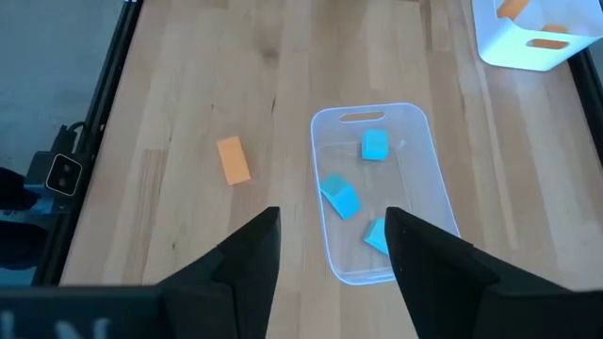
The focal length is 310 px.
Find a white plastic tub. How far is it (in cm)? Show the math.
Location: (399, 182)
Endpoints: (319, 200), (442, 182)
Apparent span = sqrt((442 - 319)**2 + (200 - 182)**2) = 124 px
Real span ~ 15.4 cm
Depth = focal length * real span / apparent span = 310 * 15.4 / 124 = 38.5 cm
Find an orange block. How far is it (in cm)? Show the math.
Location: (236, 168)
Endpoints: (222, 163), (244, 157)
Apparent span = sqrt((244 - 222)**2 + (163 - 157)**2) = 23 px
Real span ~ 3.0 cm
Depth = focal length * real span / apparent span = 310 * 3.0 / 23 = 40.4 cm
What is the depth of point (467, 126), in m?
0.455
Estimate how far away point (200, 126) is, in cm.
43.6
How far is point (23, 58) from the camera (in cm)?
144.3
